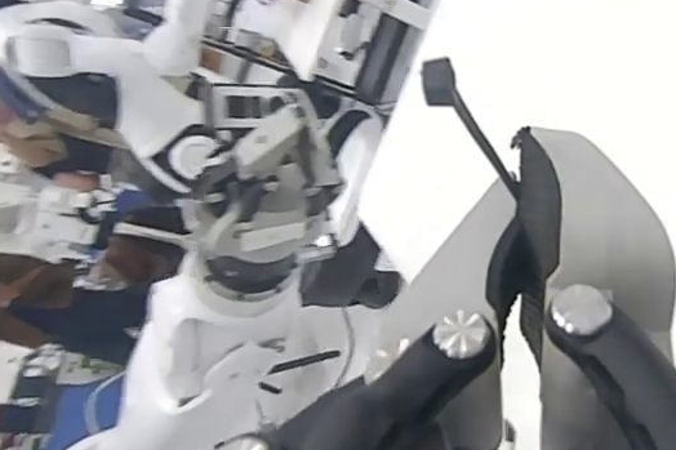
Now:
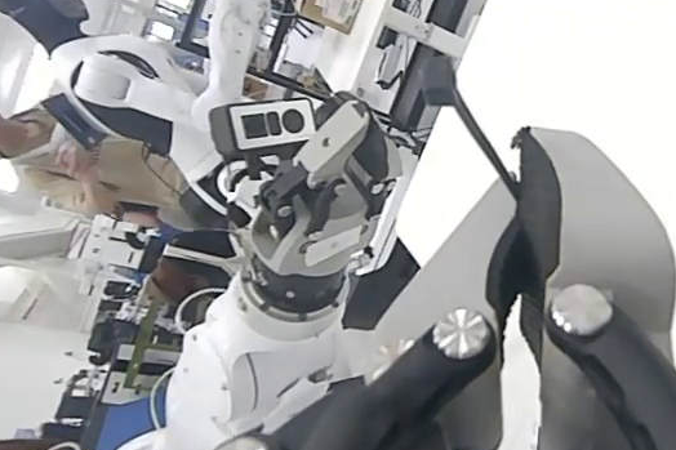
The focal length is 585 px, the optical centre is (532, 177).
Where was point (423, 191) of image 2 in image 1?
[389, 172]
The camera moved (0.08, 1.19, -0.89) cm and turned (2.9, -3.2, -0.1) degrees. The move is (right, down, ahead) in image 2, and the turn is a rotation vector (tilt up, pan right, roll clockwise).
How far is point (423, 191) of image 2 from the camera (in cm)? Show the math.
In image 1: (389, 172)
Lens distortion: small
Without the rotation = (389, 172) rotated by (-2.9, 3.2, 0.1) degrees = (423, 201)
Shift in y = 201 - 191 = 10 px
Pixels from centre = 201 - 177 = 24 px
Depth = (focal length * move down - pixels from centre * move ahead) / shift = (585 * 1.19 - 24 * (-0.89)) / 10 = (696.15 - (-21.36)) / 10 = 717.51 / 10 = 71.8 cm
